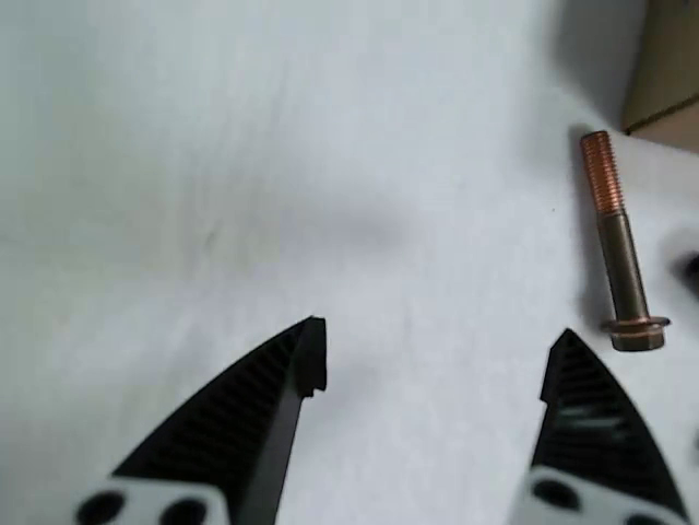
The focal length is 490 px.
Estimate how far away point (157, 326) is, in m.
0.170
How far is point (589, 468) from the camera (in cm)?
8.1
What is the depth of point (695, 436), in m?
0.172
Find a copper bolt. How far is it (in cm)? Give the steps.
Location: (618, 247)
Edge pixels: (582, 157), (644, 350)
Apparent size = sqrt((644 - 582)^2 + (350 - 157)^2) = 203 px
True size ≈ 6.7 cm
Distance from the camera = focal length * true size / apparent size = 490 * 6.7 / 203 = 16.2 cm
